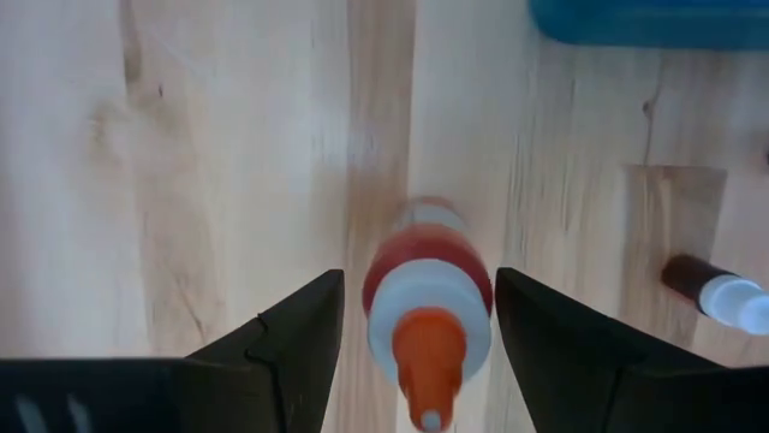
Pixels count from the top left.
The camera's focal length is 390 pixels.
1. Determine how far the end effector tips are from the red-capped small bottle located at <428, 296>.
2.6 centimetres.
